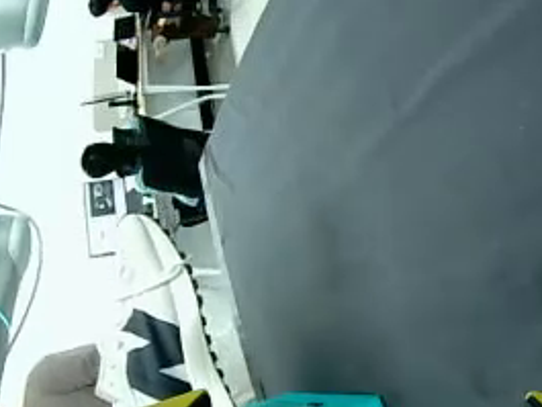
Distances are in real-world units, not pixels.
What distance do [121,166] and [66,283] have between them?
4.418 feet

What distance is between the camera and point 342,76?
0.509 meters

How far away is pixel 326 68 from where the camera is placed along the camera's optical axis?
1.785 feet

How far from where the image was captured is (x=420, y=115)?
388 mm

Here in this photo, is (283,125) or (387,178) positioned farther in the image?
(283,125)

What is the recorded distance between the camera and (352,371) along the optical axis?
565mm

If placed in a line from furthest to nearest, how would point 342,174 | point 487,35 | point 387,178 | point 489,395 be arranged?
point 342,174 > point 387,178 > point 489,395 > point 487,35

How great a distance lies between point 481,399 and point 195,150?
2.295 metres

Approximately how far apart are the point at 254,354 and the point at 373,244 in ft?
2.066

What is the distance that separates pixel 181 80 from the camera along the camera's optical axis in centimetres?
387.2

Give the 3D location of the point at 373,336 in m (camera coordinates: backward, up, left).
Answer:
(-0.507, -0.165, -0.123)

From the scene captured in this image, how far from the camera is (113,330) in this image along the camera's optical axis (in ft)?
1.287

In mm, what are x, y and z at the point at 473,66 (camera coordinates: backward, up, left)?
(-320, 119, -163)

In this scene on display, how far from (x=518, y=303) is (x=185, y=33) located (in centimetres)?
358.9

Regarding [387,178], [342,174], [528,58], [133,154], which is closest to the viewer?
[528,58]

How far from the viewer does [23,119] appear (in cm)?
329.0

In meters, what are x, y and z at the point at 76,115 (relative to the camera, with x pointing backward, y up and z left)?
(-3.444, 0.766, 1.714)

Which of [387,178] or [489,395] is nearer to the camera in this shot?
[489,395]

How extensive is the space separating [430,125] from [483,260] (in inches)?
5.31

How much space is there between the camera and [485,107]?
314 mm

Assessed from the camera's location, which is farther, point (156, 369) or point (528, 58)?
point (156, 369)

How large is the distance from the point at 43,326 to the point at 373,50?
3190 mm

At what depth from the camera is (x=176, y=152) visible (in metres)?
2.370
